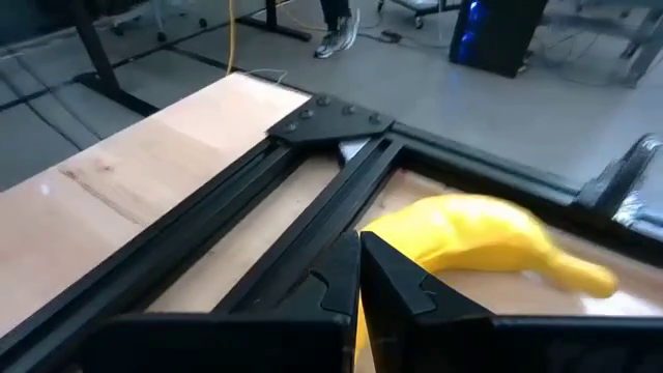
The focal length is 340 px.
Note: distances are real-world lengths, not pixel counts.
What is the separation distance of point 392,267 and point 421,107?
6.646 feet

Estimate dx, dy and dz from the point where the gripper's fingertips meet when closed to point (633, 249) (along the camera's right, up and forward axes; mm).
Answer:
(165, -16, 84)

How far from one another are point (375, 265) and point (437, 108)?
2045 millimetres

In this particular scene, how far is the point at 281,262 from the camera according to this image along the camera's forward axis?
168mm

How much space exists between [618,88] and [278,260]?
2.969 meters

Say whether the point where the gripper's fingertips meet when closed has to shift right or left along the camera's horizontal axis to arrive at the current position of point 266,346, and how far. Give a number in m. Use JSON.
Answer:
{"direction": "left", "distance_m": 0.017}

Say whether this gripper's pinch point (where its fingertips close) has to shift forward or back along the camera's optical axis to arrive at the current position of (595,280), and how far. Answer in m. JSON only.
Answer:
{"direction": "forward", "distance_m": 0.060}

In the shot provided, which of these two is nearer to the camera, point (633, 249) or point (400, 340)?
point (400, 340)

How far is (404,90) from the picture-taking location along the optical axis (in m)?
2.113

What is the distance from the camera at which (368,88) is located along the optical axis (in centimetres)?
211.4

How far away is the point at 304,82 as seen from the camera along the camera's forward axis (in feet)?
6.986

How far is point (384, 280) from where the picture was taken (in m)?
0.074

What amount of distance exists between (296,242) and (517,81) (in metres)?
2.589

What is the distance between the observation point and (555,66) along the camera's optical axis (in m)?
2.412

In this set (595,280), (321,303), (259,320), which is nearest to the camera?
(259,320)

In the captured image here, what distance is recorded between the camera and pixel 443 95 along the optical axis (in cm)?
208.8

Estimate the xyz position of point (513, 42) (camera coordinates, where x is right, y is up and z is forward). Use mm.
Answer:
(1147, 934, 2125)

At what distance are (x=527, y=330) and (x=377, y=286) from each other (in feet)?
0.153

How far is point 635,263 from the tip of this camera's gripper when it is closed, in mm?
185

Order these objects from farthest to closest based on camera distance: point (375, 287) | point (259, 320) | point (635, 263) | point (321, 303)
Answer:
point (635, 263)
point (375, 287)
point (321, 303)
point (259, 320)

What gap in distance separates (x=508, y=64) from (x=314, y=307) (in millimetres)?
2587

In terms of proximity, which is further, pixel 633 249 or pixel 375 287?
pixel 633 249

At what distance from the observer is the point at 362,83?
216.0cm

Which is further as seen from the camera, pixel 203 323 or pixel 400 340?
pixel 400 340

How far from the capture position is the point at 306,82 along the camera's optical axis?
6.993 feet

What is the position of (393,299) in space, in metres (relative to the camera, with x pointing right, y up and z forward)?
(0.012, -0.022, 0.068)

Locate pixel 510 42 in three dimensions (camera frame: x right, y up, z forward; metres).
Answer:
(1.132, 0.938, 2.134)
